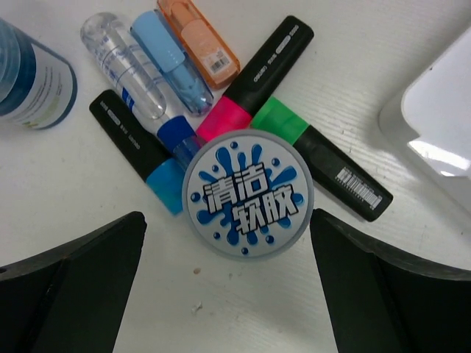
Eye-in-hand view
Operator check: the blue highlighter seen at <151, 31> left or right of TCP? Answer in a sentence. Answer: In the photo, the blue highlighter seen at <151, 31> is found to the left of the gripper.
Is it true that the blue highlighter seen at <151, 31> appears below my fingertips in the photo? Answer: No.
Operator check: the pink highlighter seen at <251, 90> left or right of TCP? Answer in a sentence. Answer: In the photo, the pink highlighter seen at <251, 90> is found to the right of the gripper.
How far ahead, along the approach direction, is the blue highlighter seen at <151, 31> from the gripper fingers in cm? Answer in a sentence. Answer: In the gripper's forward direction, the gap from the tips to the blue highlighter seen at <151, 31> measures 13.2 cm.
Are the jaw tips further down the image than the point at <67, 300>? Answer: No.
